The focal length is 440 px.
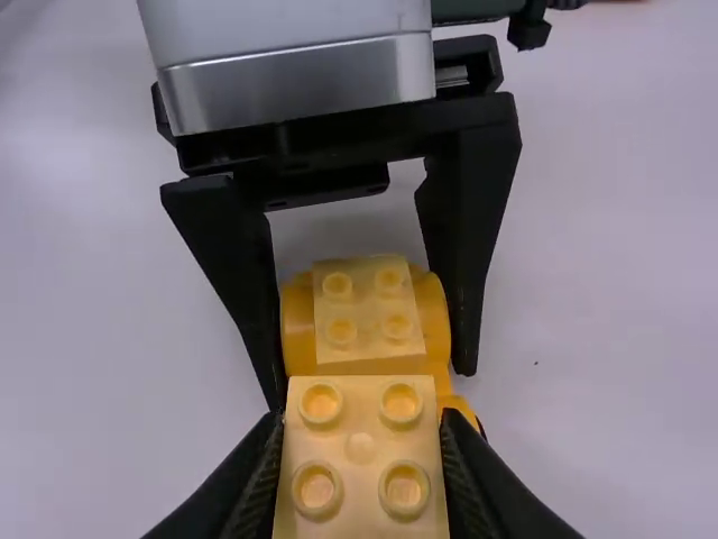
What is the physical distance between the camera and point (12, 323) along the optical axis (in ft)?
0.579

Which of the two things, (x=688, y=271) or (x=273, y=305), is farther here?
(x=688, y=271)

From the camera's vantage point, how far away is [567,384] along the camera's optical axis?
160 mm

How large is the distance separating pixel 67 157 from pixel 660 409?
301 millimetres

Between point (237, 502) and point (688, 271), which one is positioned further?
point (688, 271)

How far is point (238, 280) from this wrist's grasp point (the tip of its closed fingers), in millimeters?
57

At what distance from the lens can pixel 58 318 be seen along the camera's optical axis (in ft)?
0.584

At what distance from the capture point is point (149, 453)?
0.480ft

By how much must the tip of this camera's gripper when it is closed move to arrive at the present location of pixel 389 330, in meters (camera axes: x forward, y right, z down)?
(0.028, 0.008, -0.019)

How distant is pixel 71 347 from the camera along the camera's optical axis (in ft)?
0.558

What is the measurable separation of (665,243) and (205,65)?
0.209 m

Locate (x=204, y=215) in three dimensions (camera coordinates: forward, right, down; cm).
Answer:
(11.7, -4.2, -1.6)

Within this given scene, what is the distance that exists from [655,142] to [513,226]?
11.4 centimetres

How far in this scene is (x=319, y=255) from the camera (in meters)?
0.197

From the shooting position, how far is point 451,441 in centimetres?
8.2

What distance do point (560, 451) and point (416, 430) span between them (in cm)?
8.4

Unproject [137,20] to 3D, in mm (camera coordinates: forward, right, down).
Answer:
(337, -172, -196)

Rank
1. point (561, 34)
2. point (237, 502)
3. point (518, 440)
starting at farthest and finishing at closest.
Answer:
point (561, 34) > point (518, 440) > point (237, 502)

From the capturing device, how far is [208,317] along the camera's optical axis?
17.8 centimetres

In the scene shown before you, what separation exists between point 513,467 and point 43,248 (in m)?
0.218

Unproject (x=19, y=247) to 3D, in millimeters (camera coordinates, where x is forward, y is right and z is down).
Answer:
(201, -157, -12)

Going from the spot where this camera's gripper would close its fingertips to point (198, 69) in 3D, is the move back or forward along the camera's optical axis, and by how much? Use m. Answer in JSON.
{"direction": "back", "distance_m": 0.019}

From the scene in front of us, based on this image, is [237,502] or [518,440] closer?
[237,502]

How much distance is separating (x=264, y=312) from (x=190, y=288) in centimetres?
7.3

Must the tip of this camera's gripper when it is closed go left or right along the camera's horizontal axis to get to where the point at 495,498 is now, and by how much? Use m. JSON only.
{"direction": "right", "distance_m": 0.018}

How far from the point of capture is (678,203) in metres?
0.215

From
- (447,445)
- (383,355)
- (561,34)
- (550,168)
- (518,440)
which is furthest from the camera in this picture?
(561,34)
